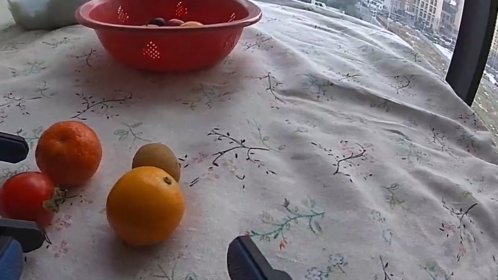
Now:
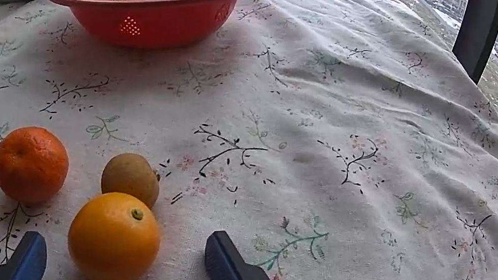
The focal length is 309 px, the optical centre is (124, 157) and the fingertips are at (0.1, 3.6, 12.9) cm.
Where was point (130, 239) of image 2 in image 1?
[162, 199]
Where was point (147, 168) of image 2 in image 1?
[171, 153]
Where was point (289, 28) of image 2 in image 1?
[287, 57]
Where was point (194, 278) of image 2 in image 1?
[213, 240]
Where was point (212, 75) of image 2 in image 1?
[221, 94]
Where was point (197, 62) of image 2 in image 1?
[208, 84]
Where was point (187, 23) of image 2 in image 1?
[200, 49]
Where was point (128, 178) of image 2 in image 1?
[156, 160]
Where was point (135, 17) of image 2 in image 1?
[156, 42]
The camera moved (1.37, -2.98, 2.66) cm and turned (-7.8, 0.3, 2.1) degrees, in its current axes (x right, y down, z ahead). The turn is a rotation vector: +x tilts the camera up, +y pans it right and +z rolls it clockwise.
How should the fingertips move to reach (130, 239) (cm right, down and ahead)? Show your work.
Match in image 1: (162, 199)
Lens distortion: small
Without the rotation = (162, 199) rotated by (7.8, -0.3, -2.1) degrees = (161, 155)
Shift in y = 155 - 239 = -84 px
Pixels from centre = 155 - 157 = -2 px
Depth = (focal length · move down - pixels from centre · move ahead) / shift = (309 · (-2.98) - (-2) · 2.66) / (-84) = (-920.82 - (-5.32)) / (-84) = -915.5 / (-84) = 10.9 cm
Right of the camera = (x - centre x) · depth / focal length = (130 - 124) · 10.9 / 309 = 0.2 cm
Down from the camera = (y - centre y) · depth / focal length = (239 - 157) · 10.9 / 309 = 2.9 cm
Offset = (right, down, depth) - fingertips = (0.2, 2.9, 10.9) - (0.1, 3.6, 12.9) = (0.1, -0.7, -2.0) cm
Between the fingers? maybe
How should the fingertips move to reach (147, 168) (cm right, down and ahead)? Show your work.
Match in image 1: (171, 153)
Lens distortion: small
Without the rotation = (171, 153) rotated by (7.8, -0.3, -2.1) degrees = (169, 109)
Shift in y = 109 - 168 = -59 px
Pixels from centre = 109 - 157 = -48 px
Depth = (focal length · move down - pixels from centre · move ahead) / shift = (309 · (-2.98) - (-48) · 2.66) / (-59) = (-920.82 - (-127.68)) / (-59) = -793.14 / (-59) = 13.4 cm
Right of the camera = (x - centre x) · depth / focal length = (147 - 124) · 13.4 / 309 = 1.0 cm
Down from the camera = (y - centre y) · depth / focal length = (168 - 157) · 13.4 / 309 = 0.5 cm
Offset = (right, down, depth) - fingertips = (1.0, 0.5, 13.4) - (0.1, 3.6, 12.9) = (0.9, -3.1, 0.5) cm
Between the fingers? no
